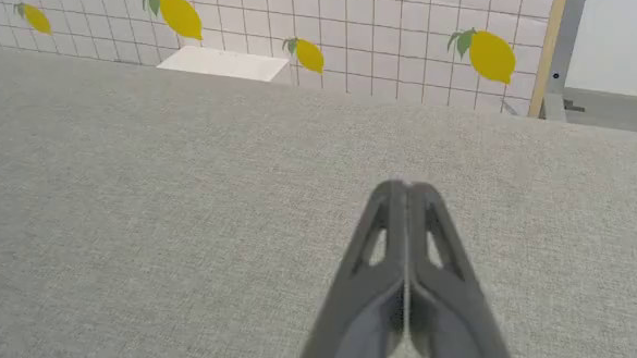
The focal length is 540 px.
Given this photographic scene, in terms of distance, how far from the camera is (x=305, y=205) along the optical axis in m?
0.335

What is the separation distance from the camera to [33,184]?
1.185 feet

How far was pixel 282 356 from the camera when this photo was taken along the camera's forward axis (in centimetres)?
25.3

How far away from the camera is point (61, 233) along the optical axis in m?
0.324

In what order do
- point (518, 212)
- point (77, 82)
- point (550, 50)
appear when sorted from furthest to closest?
point (550, 50) > point (77, 82) > point (518, 212)

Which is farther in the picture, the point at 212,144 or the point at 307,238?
the point at 212,144

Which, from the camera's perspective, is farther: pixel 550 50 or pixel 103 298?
pixel 550 50

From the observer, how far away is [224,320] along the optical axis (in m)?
0.271

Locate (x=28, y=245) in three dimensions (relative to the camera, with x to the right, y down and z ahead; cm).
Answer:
(-15.9, 3.6, 31.8)

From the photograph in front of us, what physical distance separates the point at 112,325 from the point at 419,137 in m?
0.237

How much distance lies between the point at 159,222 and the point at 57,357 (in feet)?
0.295

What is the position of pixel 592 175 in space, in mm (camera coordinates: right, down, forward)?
(194, -2, 358)

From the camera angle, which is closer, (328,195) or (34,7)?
(328,195)

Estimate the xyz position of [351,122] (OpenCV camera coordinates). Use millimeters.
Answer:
(26, -44, 416)

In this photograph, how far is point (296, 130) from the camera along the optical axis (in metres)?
0.409

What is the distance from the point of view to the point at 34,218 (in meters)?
0.335

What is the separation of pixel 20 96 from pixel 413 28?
63.0 cm

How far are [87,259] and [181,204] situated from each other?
59 millimetres

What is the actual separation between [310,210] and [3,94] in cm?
29.8

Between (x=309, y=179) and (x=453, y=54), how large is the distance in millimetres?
640

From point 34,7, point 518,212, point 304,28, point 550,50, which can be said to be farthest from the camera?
point 34,7

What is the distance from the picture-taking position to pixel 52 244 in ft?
1.040

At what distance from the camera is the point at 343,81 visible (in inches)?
39.78
